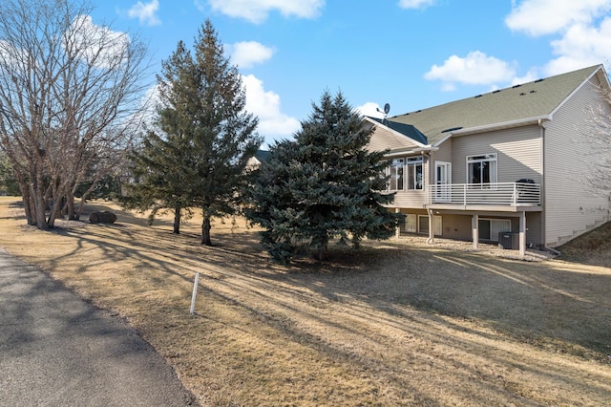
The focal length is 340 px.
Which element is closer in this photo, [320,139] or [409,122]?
[320,139]

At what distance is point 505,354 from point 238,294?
5594 mm

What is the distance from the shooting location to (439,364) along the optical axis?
516 centimetres

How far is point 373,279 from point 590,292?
6.03 m

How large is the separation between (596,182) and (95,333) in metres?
16.9

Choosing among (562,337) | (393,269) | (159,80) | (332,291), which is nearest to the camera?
(562,337)

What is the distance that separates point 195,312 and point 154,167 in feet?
35.3

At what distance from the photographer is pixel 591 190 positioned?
56.6 ft

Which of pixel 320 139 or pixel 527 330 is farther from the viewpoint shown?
pixel 320 139

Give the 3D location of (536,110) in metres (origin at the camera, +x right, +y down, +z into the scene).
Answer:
(10.50, -4.24, 15.56)

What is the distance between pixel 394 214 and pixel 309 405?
9.66 metres

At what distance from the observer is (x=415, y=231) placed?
1966 centimetres

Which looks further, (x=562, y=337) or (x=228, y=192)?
(x=228, y=192)

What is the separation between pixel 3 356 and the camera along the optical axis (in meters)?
4.57

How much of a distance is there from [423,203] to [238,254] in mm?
9681

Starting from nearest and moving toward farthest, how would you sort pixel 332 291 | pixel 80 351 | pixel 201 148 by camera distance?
pixel 80 351, pixel 332 291, pixel 201 148

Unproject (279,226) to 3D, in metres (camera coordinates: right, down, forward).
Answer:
(-0.83, 0.74, 10.84)

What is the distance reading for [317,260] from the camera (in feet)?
43.9

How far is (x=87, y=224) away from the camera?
20766 millimetres

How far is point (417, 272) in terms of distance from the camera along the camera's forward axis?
11.4 m

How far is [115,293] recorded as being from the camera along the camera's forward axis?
7562 mm

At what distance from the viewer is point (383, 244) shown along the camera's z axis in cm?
1623

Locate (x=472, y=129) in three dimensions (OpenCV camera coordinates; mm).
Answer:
(8323, -3696, 17078)
